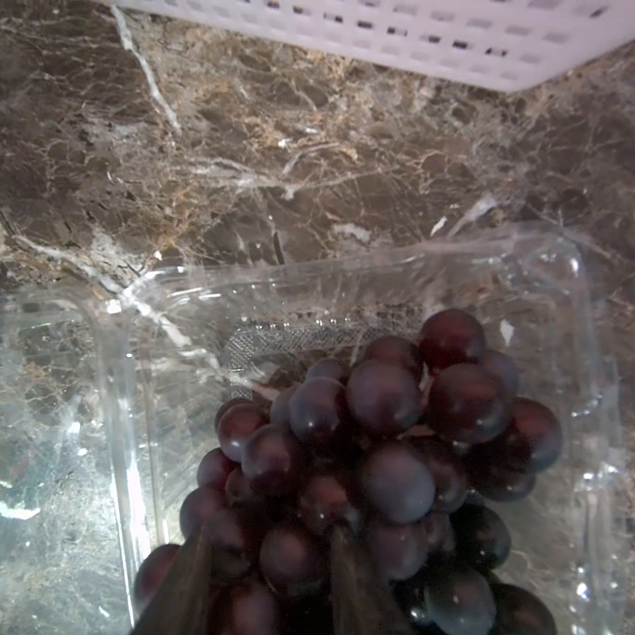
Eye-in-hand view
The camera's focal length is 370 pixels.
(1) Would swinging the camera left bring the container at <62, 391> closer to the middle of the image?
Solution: yes
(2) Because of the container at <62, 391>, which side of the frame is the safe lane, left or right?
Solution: right
